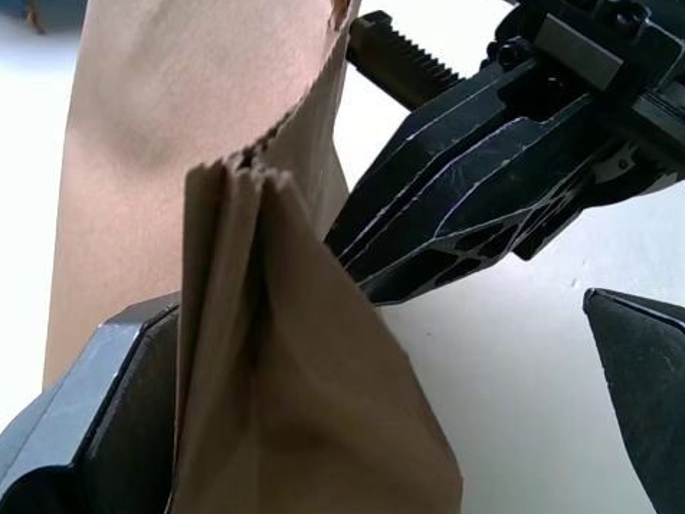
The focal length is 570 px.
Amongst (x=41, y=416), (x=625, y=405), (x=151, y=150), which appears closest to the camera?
(x=41, y=416)

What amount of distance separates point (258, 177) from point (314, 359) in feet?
0.089

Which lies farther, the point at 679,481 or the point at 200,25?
the point at 200,25

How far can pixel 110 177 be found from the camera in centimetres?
13.6

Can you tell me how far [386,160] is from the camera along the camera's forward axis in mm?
104

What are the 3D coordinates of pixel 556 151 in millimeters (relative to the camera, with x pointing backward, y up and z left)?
(-106, 20, -40)

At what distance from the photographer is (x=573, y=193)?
0.433ft

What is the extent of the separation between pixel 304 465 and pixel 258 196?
0.055 metres

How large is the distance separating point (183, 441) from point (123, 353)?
1.3 cm

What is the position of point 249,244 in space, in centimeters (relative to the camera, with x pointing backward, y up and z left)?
(-6.3, 0.1, 1.0)

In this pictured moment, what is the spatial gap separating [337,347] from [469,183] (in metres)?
0.039

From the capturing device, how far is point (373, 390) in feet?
0.270

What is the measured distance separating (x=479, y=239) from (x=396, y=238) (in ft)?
0.060

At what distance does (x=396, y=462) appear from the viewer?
91 mm

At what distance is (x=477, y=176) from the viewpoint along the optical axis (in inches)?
3.83

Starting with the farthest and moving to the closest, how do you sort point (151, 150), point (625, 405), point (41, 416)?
point (151, 150) → point (625, 405) → point (41, 416)

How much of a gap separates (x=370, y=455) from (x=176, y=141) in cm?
7.3

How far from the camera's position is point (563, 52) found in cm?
11.2

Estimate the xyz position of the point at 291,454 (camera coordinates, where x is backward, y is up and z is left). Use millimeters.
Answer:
(-94, -33, 8)

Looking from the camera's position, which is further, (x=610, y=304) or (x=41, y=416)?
(x=610, y=304)

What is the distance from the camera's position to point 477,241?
10.3cm

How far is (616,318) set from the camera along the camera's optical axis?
93mm
